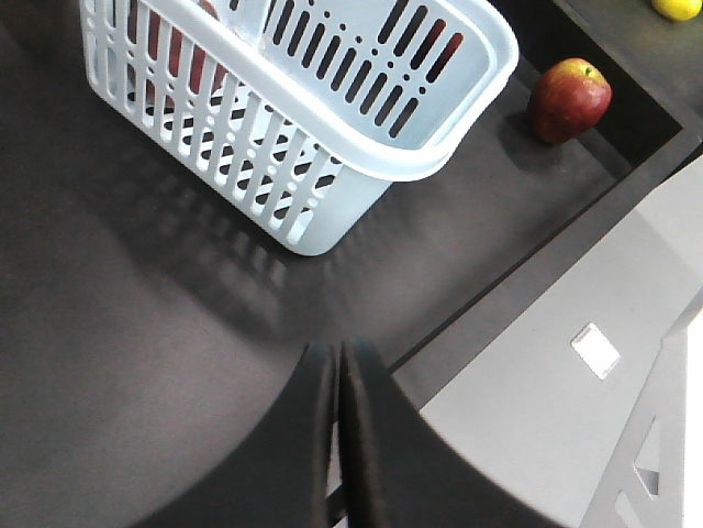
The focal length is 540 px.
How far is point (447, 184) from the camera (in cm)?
49.6
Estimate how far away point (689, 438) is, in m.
0.368
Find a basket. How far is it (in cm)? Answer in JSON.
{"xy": [301, 105], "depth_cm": 26.4}
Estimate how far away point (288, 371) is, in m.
0.348
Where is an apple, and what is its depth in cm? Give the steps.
Location: (572, 94)
Endpoints: (547, 72), (585, 129)
Size in the image = √((585 - 547)² + (129 - 72)²) = 69 px
True size ≈ 6.8 cm
Distance from the camera = focal length × true size / size in the image = 540 × 6.8 / 69 = 53.2 cm
